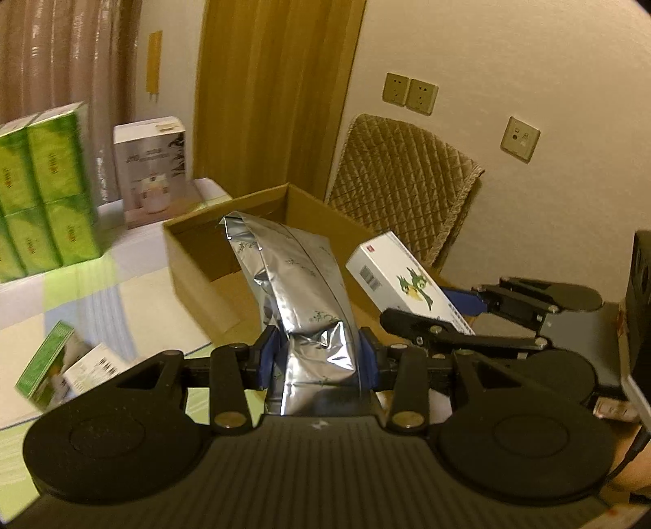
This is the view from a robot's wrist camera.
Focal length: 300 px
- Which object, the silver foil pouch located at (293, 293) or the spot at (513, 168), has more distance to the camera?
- The spot at (513, 168).
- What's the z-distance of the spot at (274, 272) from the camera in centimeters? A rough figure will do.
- About 12 cm.
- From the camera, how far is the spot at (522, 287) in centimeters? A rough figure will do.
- About 18 cm.
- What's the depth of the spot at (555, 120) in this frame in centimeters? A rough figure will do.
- About 48 cm.
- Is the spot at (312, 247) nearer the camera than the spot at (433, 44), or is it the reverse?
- The spot at (312, 247).
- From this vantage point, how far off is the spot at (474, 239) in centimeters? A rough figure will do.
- About 75 cm.
